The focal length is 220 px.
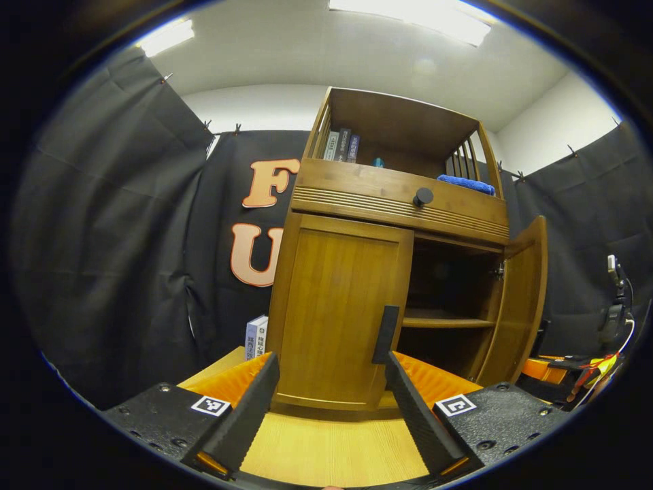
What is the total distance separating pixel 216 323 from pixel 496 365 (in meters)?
1.22

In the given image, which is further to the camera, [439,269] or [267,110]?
[267,110]

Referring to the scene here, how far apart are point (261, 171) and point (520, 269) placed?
1.23 metres

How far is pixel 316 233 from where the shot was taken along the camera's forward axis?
0.46m

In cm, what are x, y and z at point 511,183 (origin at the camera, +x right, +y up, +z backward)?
(96.0, 37.3, -79.0)

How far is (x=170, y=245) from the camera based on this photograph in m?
0.83

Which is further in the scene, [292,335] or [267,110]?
[267,110]

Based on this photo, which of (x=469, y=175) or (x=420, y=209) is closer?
(x=420, y=209)

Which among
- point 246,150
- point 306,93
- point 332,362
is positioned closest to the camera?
point 332,362

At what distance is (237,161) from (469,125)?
122.4 centimetres

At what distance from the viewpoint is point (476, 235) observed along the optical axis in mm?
437

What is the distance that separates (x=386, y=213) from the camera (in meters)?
0.46

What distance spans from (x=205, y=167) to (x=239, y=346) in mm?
1158

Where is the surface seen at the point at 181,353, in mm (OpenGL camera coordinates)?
(-735, -609, -780)

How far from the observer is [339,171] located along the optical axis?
49.2cm

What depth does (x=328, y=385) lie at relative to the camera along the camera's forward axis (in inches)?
16.27

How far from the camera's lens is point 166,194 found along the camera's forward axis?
2.544 ft

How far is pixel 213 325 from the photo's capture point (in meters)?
0.98

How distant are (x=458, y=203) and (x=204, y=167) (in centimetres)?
132.1

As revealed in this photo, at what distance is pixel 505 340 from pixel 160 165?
1385 millimetres

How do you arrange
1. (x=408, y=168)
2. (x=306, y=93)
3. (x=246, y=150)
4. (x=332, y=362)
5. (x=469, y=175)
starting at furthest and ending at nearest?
(x=306, y=93), (x=246, y=150), (x=408, y=168), (x=469, y=175), (x=332, y=362)

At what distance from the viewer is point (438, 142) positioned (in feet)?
2.58

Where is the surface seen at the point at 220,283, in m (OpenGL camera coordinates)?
(-0.557, -0.225, -1.026)
